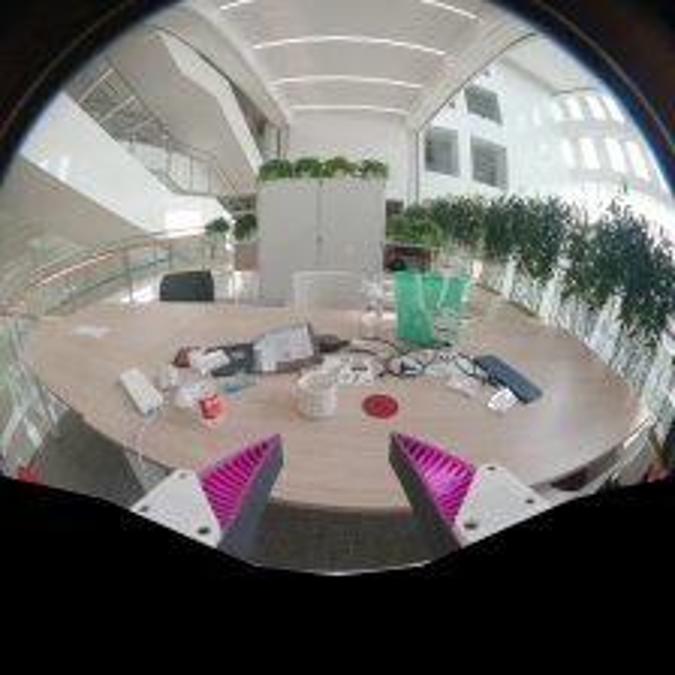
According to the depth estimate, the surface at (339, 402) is 2.1 feet from the camera.
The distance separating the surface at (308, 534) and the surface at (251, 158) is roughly 23.1 feet.
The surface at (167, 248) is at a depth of 13.1 feet.
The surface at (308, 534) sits 2.9 feet from the camera.
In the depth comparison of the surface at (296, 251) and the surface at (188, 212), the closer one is the surface at (296, 251).
